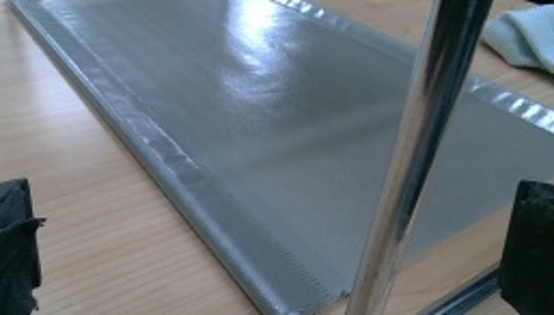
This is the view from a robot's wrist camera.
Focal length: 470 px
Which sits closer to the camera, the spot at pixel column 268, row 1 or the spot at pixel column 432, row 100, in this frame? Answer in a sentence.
It's the spot at pixel column 432, row 100.
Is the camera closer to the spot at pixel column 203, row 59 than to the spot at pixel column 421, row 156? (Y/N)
N
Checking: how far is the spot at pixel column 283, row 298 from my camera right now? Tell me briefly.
Estimated at 191 mm.
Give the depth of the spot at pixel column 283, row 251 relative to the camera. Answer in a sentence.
The spot at pixel column 283, row 251 sits about 214 mm away.
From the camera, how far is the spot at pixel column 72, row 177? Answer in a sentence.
I'd say 239 mm.
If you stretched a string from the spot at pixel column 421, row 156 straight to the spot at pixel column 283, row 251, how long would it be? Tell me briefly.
Roughly 113 mm.
